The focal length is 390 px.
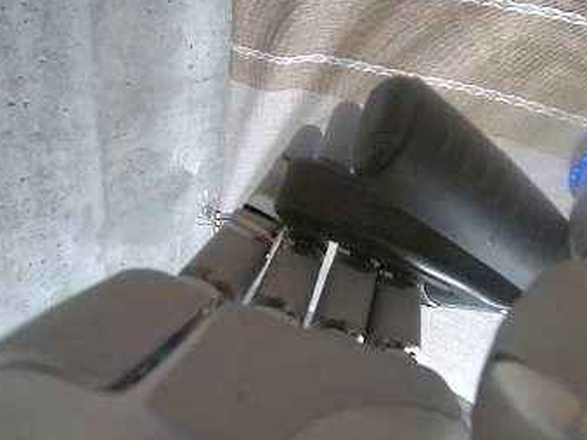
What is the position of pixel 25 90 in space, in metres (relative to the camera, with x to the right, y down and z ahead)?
(-0.303, -0.137, 0.529)

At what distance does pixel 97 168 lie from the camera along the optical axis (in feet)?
2.206

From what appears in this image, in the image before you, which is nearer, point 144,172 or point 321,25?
point 321,25

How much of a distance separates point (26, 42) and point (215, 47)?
335mm

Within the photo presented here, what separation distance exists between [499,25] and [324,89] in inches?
10.81

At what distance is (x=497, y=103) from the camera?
1.661 ft

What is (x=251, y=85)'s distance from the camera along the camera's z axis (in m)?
0.696

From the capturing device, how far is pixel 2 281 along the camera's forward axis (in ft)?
2.024

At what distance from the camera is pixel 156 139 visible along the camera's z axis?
754mm

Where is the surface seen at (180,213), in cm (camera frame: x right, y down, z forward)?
(-23.6, -1.0, 91.9)

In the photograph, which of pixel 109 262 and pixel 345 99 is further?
pixel 109 262

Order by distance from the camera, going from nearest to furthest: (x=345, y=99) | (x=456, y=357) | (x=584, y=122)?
(x=584, y=122) → (x=345, y=99) → (x=456, y=357)

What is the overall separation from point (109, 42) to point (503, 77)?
0.538 meters

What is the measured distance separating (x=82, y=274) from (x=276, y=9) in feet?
1.703

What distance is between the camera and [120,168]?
2.329 feet

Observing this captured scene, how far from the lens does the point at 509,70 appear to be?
1.594 ft

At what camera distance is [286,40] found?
62.8 cm
